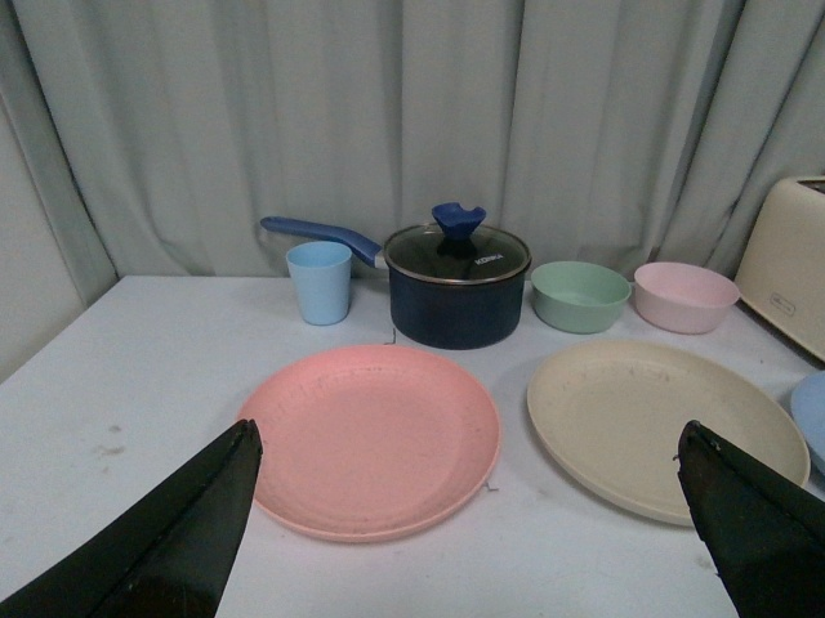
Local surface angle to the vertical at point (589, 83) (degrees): 7 degrees
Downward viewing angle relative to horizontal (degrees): 30 degrees
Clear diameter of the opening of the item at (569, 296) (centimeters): 10.9 cm
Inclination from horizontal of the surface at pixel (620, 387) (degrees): 1 degree
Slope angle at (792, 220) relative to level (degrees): 88 degrees
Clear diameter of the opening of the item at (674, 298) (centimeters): 11.3 cm
